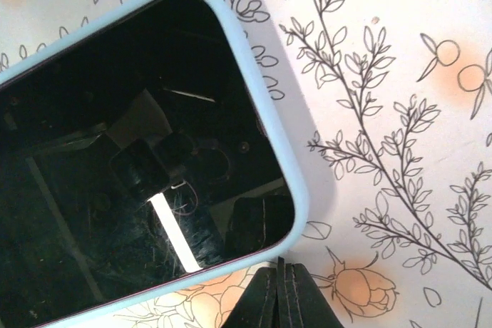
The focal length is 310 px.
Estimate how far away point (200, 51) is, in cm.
8.1
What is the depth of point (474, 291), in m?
0.089
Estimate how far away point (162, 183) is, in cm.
8.9
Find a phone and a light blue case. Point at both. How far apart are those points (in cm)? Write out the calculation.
Phone: at (142, 196), depth ≈ 9.1 cm
Light blue case: at (229, 24), depth ≈ 8.0 cm
Difference in the image plane ≈ 5.4 cm
Depth difference = 9.1 − 8.0 = 1.1 cm
Total distance = √(difference in the image plane² + depth difference²) = √(5.4² + 1.1²) = 5.5 cm
